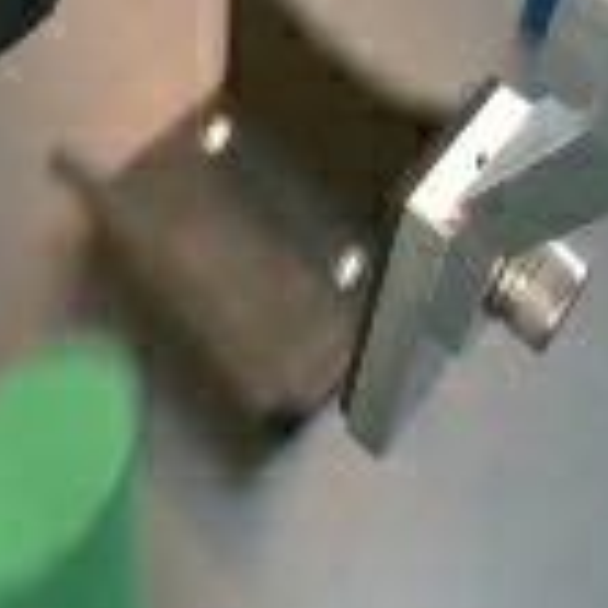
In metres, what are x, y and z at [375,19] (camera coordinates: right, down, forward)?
(0.033, -0.106, 0.444)

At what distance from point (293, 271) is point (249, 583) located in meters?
0.102

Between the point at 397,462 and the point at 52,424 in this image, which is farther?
the point at 397,462

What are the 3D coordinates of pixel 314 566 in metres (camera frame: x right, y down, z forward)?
(0.003, 0.069, 0.303)

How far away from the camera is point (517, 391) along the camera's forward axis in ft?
1.146

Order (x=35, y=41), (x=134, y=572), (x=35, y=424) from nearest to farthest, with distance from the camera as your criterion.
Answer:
(x=35, y=424), (x=134, y=572), (x=35, y=41)

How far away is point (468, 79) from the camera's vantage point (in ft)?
1.409

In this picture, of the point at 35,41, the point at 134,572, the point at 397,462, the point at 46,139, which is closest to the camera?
the point at 134,572

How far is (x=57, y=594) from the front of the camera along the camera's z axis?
13.9cm

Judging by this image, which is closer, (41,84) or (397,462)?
(397,462)

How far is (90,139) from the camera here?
382mm

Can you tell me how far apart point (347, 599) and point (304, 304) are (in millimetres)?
91

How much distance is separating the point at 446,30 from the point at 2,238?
9.14 inches

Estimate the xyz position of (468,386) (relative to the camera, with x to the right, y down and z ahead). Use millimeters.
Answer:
(61, 24, 347)

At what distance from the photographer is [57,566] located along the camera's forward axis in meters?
0.134

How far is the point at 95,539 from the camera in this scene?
0.141m

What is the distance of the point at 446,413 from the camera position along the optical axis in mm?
339

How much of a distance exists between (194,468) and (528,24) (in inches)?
9.85

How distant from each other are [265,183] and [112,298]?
78mm

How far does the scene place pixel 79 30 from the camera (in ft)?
1.362

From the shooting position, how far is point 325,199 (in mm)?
373

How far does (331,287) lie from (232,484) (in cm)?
7.6

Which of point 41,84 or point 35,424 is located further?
point 41,84
